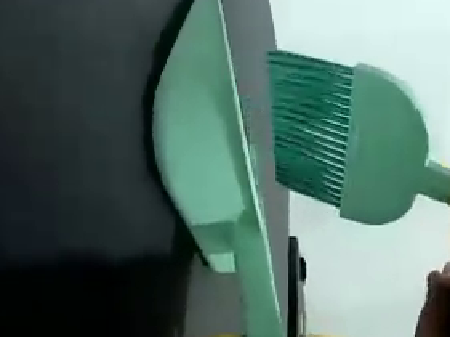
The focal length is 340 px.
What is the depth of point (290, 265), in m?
1.273
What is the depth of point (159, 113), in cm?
11.7
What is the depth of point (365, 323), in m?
2.155
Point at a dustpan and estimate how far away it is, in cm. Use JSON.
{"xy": [200, 140], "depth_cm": 11.8}
